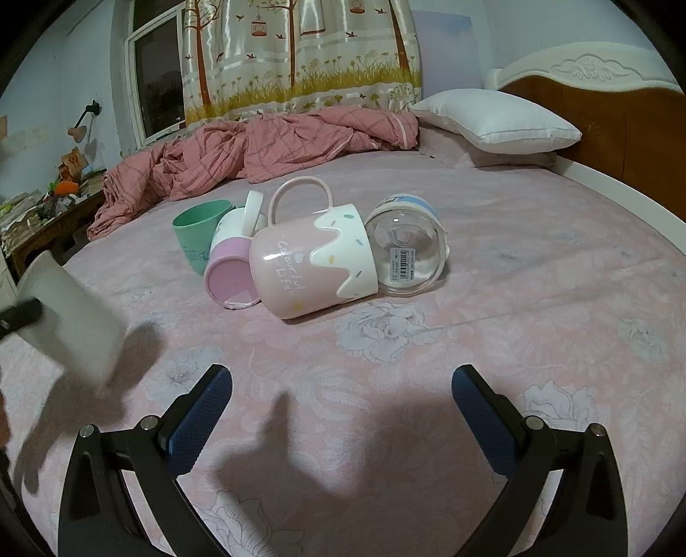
whether point <277, 107> is farther from the viewer than the pink floral bed sheet near <428, 386>
Yes or no?
yes
Between the white pillow near <496, 123> and point <341, 67>, which is nearer the lens?
the white pillow near <496, 123>
Depth to the crumpled pink quilt near <258, 153>, please.
90.0 cm
the green cup near <194, 235> or the purple cup near <231, 274> nearer to camera
the purple cup
